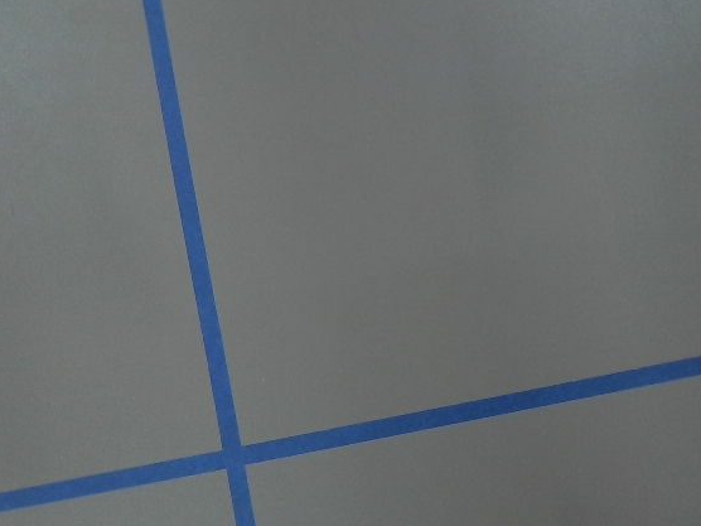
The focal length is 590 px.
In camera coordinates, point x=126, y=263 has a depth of 13 in.
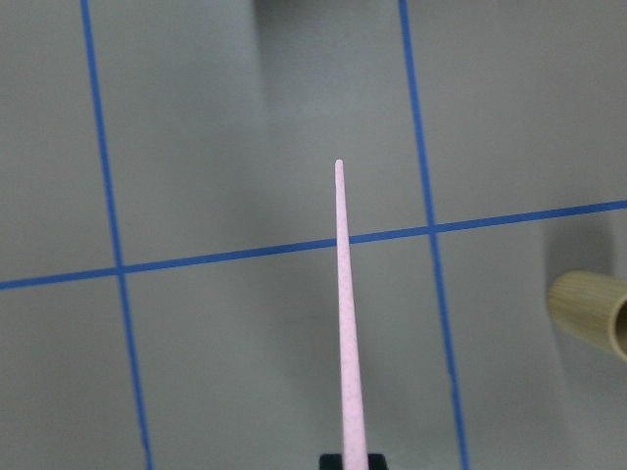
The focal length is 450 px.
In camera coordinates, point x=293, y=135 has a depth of 22 in.
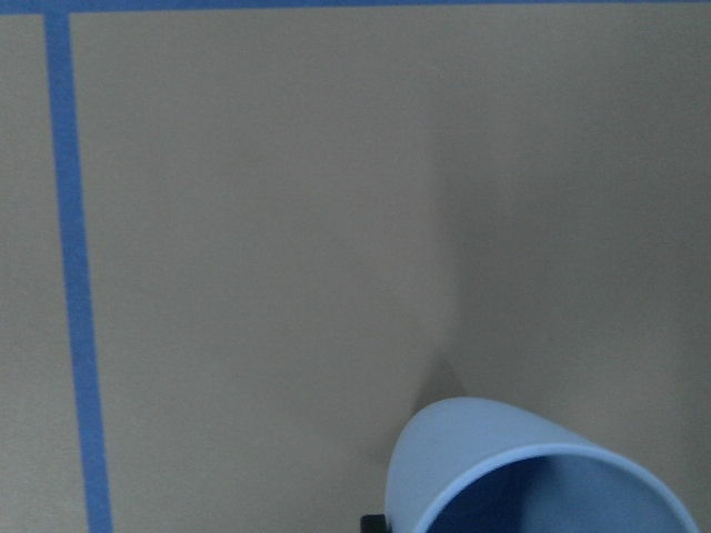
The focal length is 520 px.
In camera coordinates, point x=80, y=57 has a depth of 8 in.
